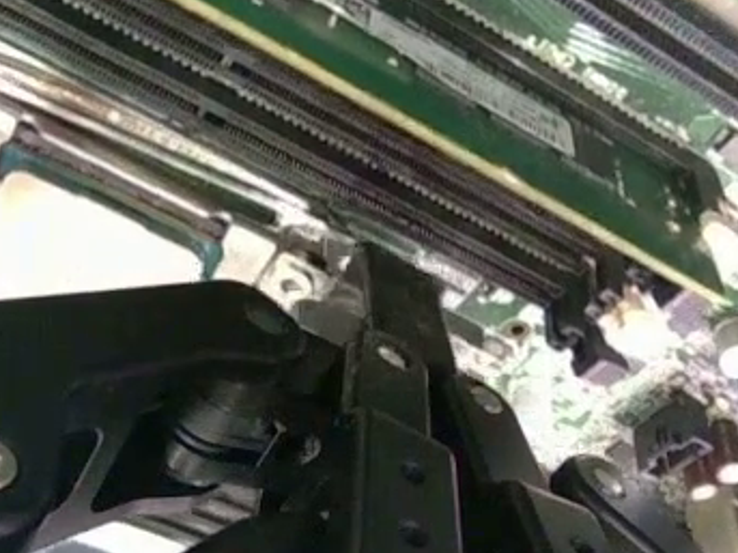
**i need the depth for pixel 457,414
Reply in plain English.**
From the viewpoint of this photo, pixel 457,414 is 4.7 inches away.

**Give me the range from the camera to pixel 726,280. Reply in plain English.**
The distance from the camera to pixel 726,280 comes out to 6.2 inches.

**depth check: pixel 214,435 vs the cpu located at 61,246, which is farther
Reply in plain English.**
Between pixel 214,435 and the cpu located at 61,246, the greater distance from the camera belongs to the cpu located at 61,246.

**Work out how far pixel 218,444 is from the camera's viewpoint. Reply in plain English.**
The z-distance from the camera to pixel 218,444 is 4.4 inches.

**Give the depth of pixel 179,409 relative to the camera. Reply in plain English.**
By my estimate, pixel 179,409 is 4.3 inches from the camera.

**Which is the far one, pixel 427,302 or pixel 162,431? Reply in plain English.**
Comparing how far pixel 427,302 and pixel 162,431 are from the camera, the farther is pixel 427,302.

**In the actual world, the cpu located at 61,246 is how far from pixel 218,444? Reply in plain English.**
A string stretched from the cpu located at 61,246 to pixel 218,444 would measure 2.6 inches.

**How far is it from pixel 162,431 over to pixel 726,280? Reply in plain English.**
The straight-line distance between pixel 162,431 and pixel 726,280 is 4.1 inches.

